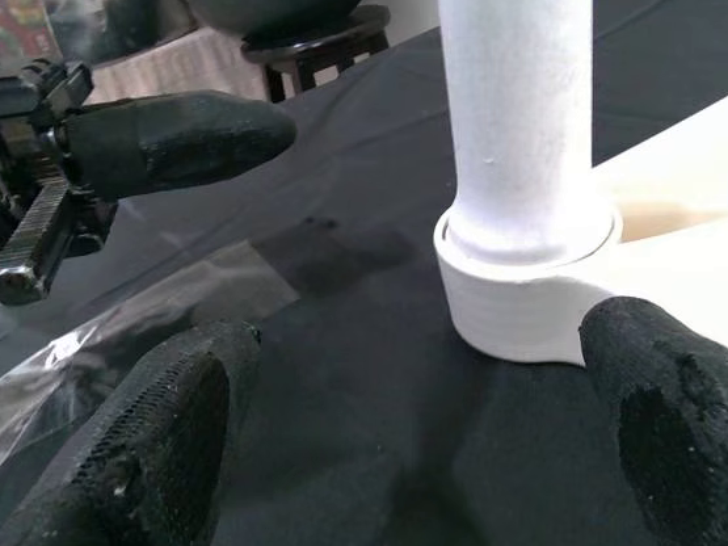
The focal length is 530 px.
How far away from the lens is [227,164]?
18.6 cm

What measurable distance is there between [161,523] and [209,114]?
0.139m

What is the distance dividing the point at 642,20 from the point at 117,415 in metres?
0.546

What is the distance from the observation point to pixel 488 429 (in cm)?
16.5

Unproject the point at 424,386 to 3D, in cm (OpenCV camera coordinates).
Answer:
(2.1, 4.0, 18.8)

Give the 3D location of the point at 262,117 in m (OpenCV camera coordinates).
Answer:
(-0.035, -0.053, 0.184)

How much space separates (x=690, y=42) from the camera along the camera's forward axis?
0.401 m

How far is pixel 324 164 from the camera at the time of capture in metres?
0.369

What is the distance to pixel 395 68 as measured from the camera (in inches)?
20.22

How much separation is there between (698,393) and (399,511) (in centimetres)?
10.6

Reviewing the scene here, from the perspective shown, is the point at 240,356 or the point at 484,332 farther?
the point at 484,332

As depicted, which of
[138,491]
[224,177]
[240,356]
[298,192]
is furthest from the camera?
[298,192]

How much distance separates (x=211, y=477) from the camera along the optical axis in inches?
3.10

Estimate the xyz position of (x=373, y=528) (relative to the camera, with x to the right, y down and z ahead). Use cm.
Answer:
(0.3, 7.3, 15.1)

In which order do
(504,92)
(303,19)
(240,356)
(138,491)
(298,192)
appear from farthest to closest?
1. (303,19)
2. (298,192)
3. (504,92)
4. (240,356)
5. (138,491)

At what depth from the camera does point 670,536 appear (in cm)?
7.1

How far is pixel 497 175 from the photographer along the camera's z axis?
0.490 ft

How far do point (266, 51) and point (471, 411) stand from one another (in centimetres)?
90.9

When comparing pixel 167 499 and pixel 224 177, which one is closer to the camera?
pixel 167 499

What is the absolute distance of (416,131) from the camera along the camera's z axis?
0.381 meters

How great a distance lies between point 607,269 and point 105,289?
10.32 inches

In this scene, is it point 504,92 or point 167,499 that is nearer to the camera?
point 167,499

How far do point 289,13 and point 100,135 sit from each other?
0.802 m
